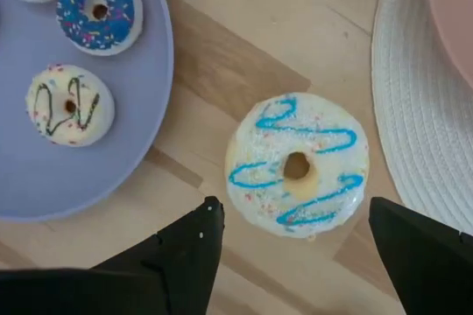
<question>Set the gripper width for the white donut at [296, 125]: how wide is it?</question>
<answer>Around 0.078m</answer>
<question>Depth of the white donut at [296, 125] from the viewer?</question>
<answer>Around 0.151m</answer>
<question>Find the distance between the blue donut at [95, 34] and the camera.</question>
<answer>Around 0.162m</answer>
